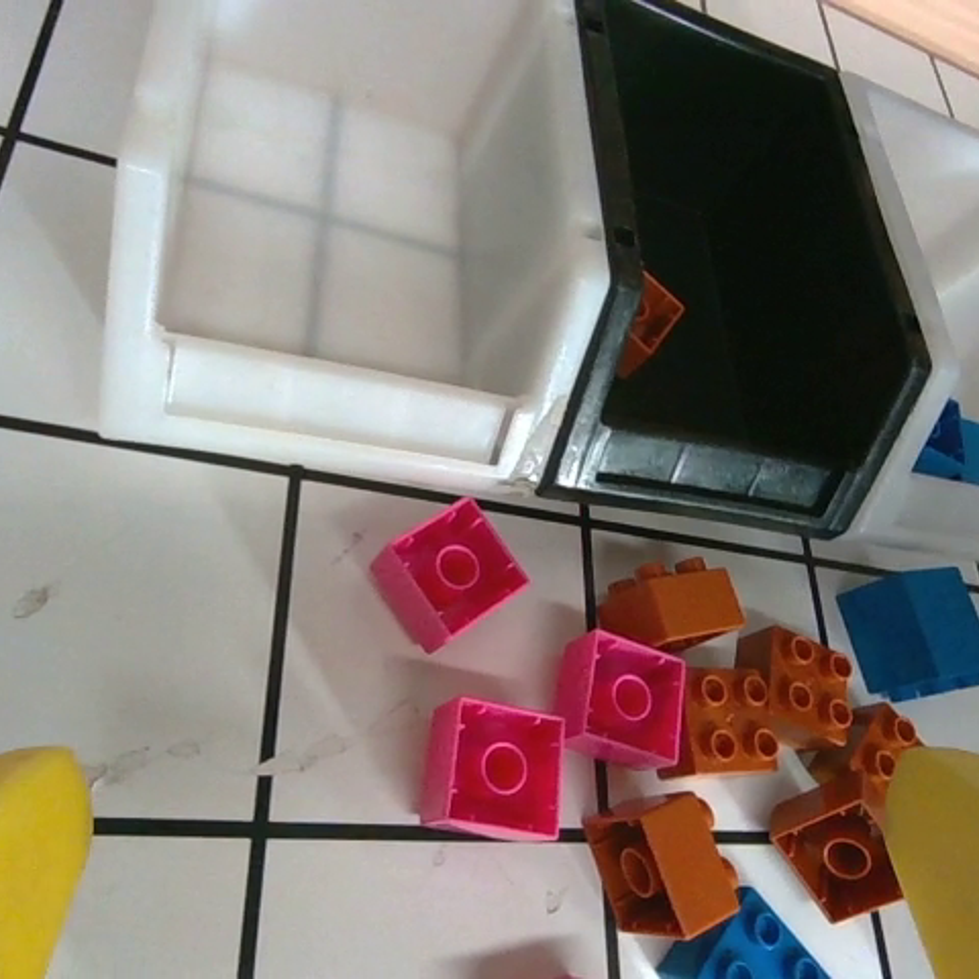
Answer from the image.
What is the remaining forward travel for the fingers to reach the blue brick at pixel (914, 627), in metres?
About 0.163m.

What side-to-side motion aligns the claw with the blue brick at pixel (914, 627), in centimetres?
15.2cm right.

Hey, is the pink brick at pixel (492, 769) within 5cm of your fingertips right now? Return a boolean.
False

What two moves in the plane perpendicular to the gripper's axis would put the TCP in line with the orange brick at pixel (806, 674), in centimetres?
It's 10.8cm right and 9.9cm down in the gripper's frame.

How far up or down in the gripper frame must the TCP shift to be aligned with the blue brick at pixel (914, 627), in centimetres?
The up/down offset of the blue brick at pixel (914, 627) from the tool axis, in the gripper's frame, is 9.4cm down.

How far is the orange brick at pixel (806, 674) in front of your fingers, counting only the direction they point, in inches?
Something like 5.6in.

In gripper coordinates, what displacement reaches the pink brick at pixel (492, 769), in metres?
In the gripper frame, the offset from the fingertips to the pink brick at pixel (492, 769) is 0.003m right, 0.086m down and 0.088m forward.

